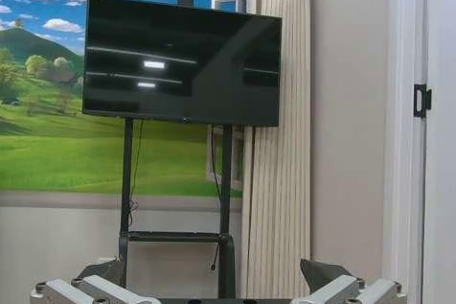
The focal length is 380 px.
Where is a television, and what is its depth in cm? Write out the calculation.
Position in the image: (180, 58)
Edge pixels: (84, 54), (280, 70)
Span in the image = √((280 − 84)² + (70 − 54)²) = 197 px
Physical span ≈ 94.4 cm
Depth = focal length × physical span ÷ span in the image = 380 × 94.4 ÷ 197 = 182.1 cm
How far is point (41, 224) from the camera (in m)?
1.928
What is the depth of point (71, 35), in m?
1.963
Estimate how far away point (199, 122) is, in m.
1.810
